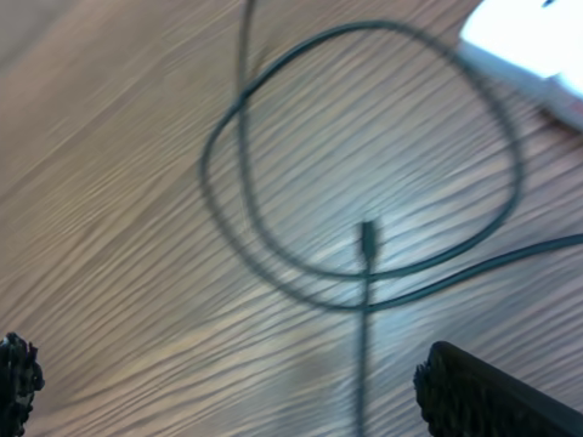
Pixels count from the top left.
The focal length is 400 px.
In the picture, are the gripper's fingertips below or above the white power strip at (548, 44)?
below
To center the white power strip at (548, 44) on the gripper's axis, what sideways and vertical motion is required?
6.5 inches to the right; 2.7 inches up
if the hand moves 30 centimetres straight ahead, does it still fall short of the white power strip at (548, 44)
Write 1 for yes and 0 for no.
0
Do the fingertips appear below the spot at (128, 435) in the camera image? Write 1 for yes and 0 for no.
0
